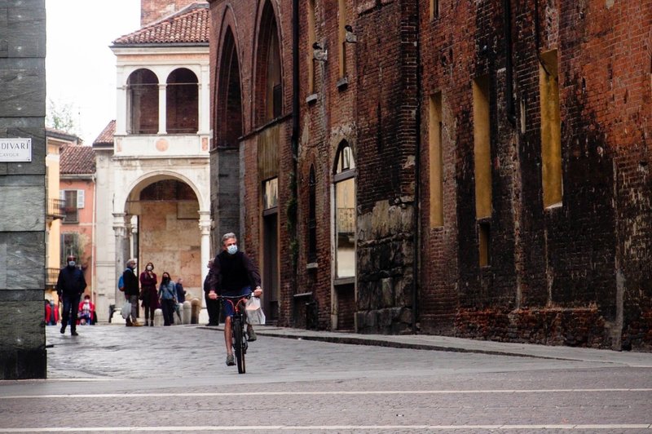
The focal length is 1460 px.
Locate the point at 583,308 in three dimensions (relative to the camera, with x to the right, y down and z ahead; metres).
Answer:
(3.67, 1.30, 20.75)

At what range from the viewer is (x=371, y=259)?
28.8 metres

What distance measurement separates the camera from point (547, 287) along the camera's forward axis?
864 inches

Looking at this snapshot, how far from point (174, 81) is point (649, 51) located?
4466 cm

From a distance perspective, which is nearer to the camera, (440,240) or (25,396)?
(25,396)

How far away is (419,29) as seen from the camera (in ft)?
89.8

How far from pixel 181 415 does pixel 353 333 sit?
61.5 feet

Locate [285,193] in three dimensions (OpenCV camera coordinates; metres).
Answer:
(-1.00, -0.57, 36.00)

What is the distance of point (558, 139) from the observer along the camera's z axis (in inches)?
872

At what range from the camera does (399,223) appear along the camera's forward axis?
27406mm

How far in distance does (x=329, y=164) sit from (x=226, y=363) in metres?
13.3

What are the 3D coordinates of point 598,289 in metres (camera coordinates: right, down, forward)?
(3.82, 1.01, 20.44)

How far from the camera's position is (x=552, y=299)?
858 inches

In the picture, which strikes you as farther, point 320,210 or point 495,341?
point 320,210

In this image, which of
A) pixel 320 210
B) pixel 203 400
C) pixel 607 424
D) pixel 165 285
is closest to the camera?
pixel 607 424

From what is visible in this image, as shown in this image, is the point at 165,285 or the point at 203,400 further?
the point at 165,285

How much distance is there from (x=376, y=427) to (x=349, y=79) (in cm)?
2140

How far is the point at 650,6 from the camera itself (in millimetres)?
19250

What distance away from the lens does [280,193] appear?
120ft

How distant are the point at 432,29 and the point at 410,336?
18.5 ft

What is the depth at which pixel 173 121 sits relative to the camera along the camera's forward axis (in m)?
62.8

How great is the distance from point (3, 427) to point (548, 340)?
12723mm

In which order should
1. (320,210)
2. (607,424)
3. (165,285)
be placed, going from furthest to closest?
1. (165,285)
2. (320,210)
3. (607,424)
